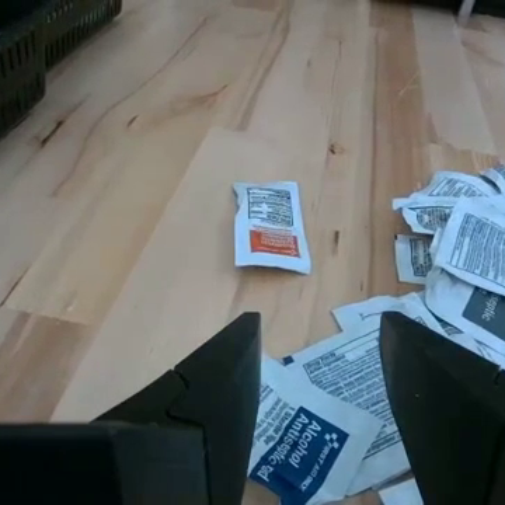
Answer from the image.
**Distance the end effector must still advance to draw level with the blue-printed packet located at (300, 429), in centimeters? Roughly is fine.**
2 centimeters

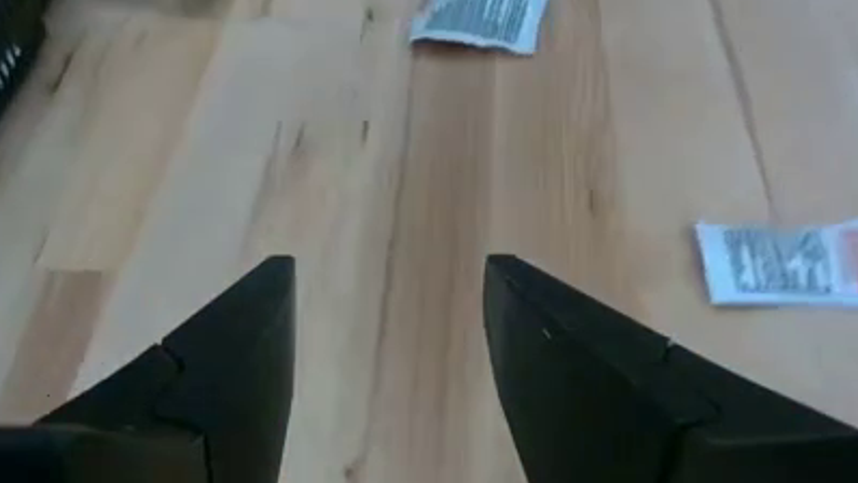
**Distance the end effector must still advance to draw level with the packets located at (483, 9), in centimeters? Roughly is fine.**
22 centimeters

